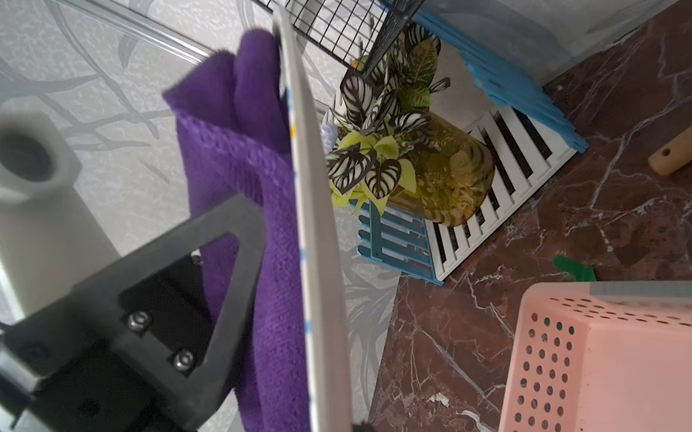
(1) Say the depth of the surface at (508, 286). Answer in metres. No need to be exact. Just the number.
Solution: 0.46
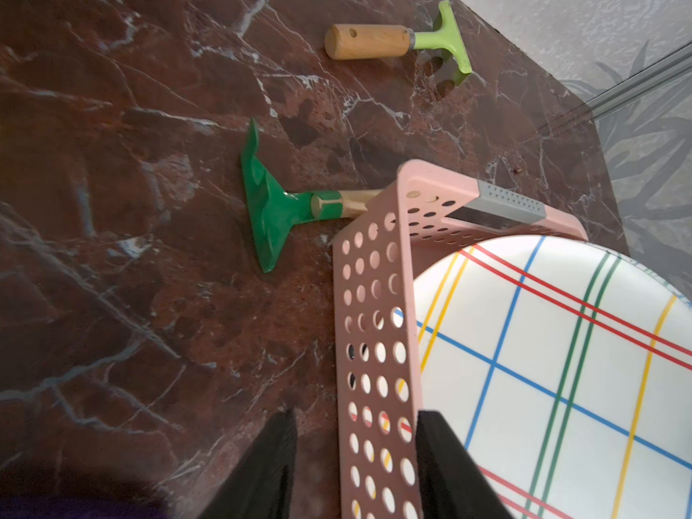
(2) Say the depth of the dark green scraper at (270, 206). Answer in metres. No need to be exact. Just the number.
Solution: 0.18
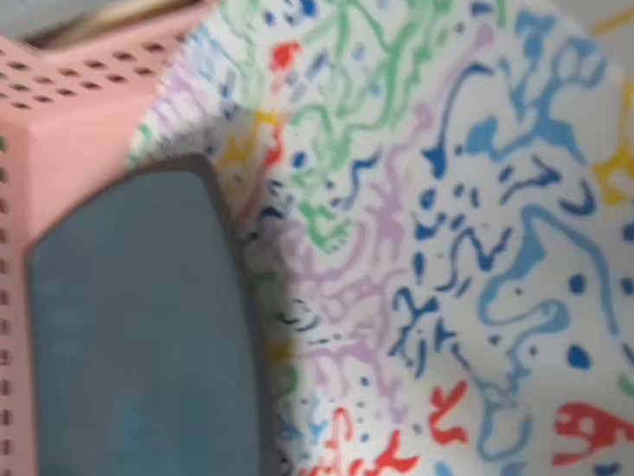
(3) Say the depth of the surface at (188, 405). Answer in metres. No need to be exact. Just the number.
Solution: 0.19
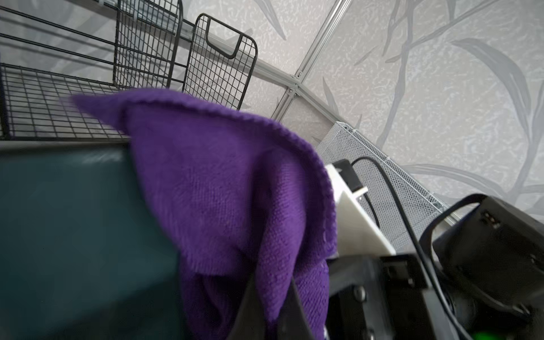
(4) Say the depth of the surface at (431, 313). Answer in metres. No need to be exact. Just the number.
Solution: 0.11
